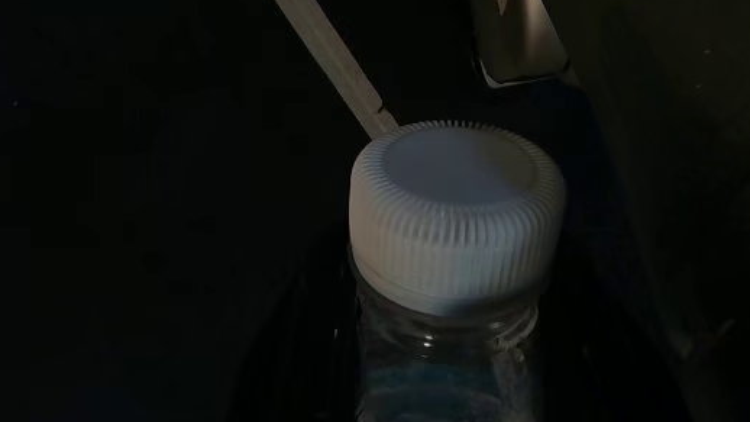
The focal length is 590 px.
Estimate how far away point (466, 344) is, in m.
0.072
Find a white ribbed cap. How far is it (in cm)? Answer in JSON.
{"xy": [456, 206], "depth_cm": 7.0}
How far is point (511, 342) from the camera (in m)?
0.073
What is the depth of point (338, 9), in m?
0.396
